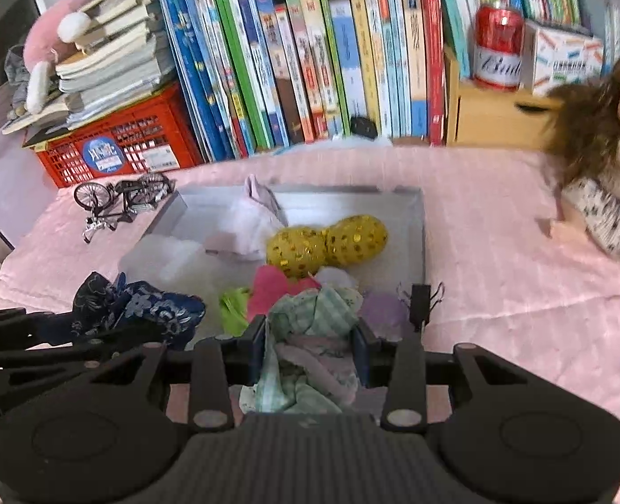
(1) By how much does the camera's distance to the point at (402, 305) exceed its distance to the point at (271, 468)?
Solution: 20.3 cm
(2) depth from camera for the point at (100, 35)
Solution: 34.1 cm
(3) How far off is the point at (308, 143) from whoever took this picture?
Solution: 48.8 cm
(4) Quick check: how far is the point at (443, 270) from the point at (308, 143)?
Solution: 29.4 cm
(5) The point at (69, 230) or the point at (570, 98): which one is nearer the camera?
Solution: the point at (570, 98)
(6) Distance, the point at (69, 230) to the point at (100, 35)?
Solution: 32.3 cm
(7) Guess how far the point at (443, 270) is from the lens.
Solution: 29.7 cm
